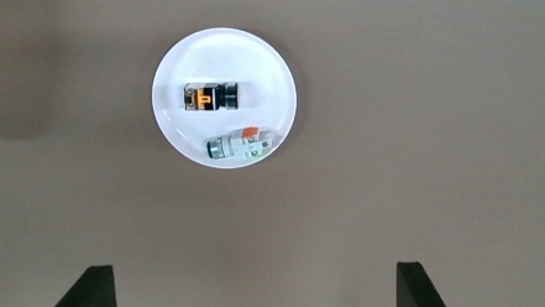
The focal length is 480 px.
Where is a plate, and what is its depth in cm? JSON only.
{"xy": [219, 56], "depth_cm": 60.6}
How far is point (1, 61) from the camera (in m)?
0.621
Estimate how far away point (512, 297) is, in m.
0.688
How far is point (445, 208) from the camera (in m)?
0.656
